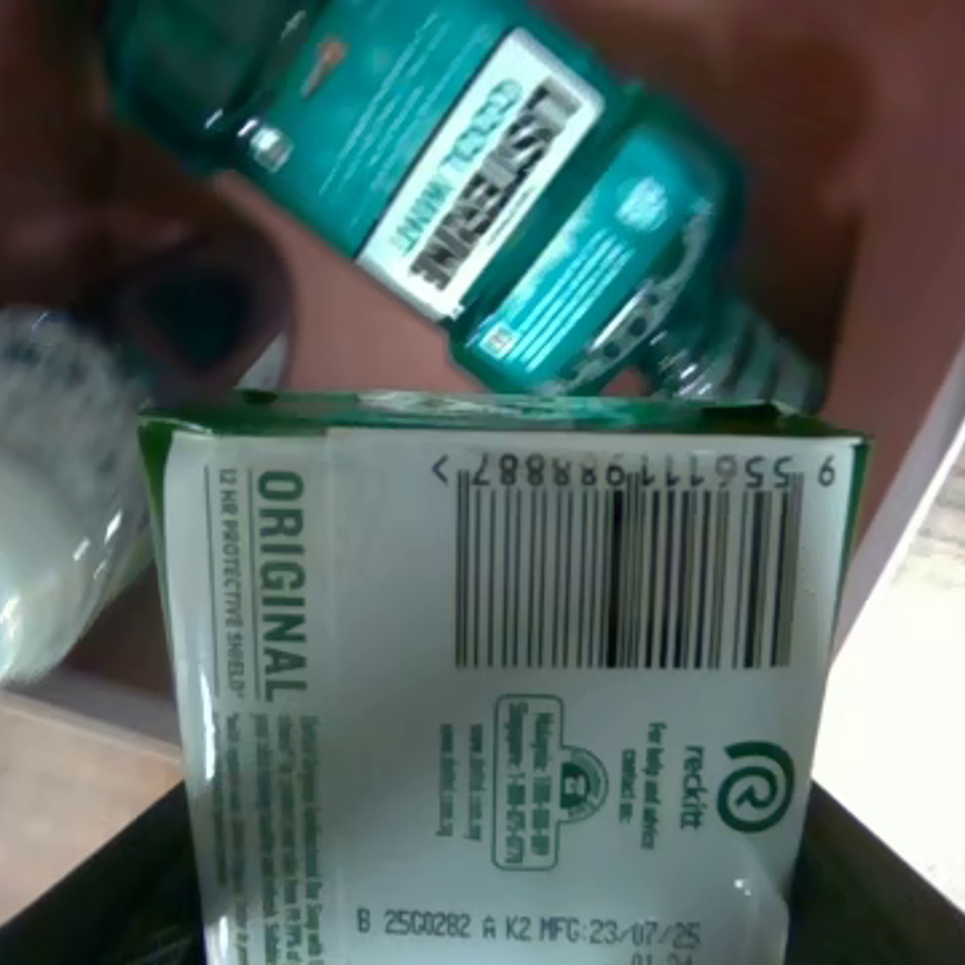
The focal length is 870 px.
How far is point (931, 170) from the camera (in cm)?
18.3
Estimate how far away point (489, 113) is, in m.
0.180
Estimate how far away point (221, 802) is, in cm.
7.1
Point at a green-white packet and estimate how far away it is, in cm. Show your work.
Pixel: (499, 588)
Edge pixels: (178, 678), (824, 678)
Size in pixels = 824 - 178 = 646 px
Real size ~ 5.0 cm
Depth = focal length * real size / size in pixels = 870 * 5.0 / 646 = 6.7 cm
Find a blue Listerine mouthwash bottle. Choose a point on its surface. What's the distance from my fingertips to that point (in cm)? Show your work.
Where the fingertips would meet: at (470, 799), depth ~ 9.5 cm
Blue Listerine mouthwash bottle: at (518, 186), depth ~ 18.4 cm
Forward = object depth - fingertip depth = 18.4 - 9.5 = 8.9 cm
Right of the fingertips ~ 1.0 cm
Down from the fingertips ~ -9.7 cm
Distance = sqrt(forward**2 + right**2 + down**2) = sqrt(8.9**2 + 1.0**2 + (-9.7)**2) = 13.2 cm
